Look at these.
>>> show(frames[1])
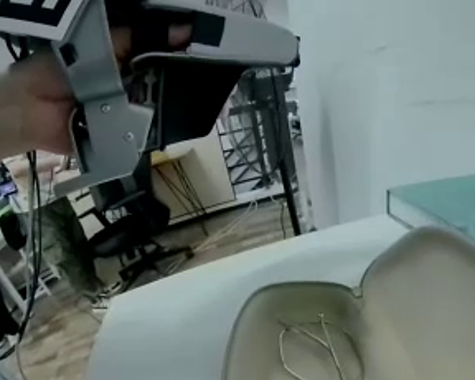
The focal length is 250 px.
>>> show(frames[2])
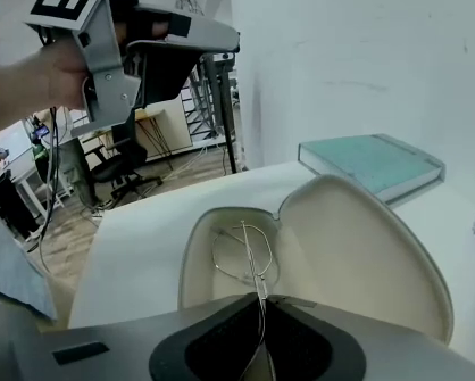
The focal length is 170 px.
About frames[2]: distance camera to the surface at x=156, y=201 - 10 in
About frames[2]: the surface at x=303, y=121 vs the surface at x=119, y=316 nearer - the surface at x=119, y=316
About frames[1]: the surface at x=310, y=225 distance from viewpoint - 75 in
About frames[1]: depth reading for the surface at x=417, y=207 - 9 in
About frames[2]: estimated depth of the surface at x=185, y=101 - 89 in
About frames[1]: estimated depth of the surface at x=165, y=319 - 9 in
